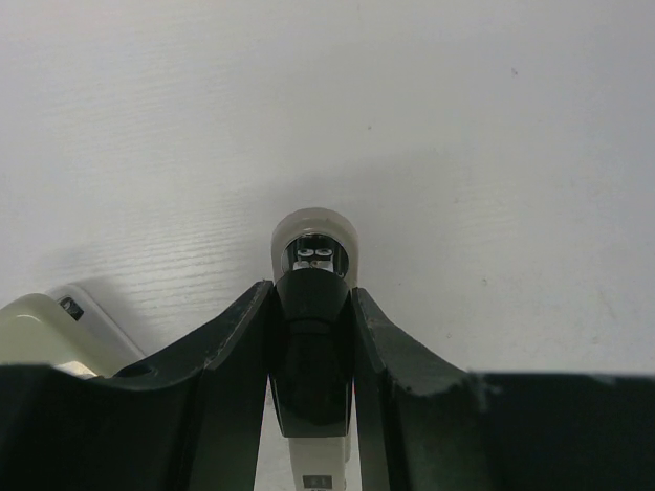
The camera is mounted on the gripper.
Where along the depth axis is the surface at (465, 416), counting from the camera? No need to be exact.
The camera is 37 mm from the surface at (465, 416).

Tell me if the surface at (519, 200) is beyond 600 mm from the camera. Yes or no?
no

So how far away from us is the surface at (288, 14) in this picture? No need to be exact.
About 235 mm from the camera.

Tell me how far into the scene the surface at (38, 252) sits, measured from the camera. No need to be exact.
218 mm or so.

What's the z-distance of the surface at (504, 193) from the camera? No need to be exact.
Close to 253 mm.

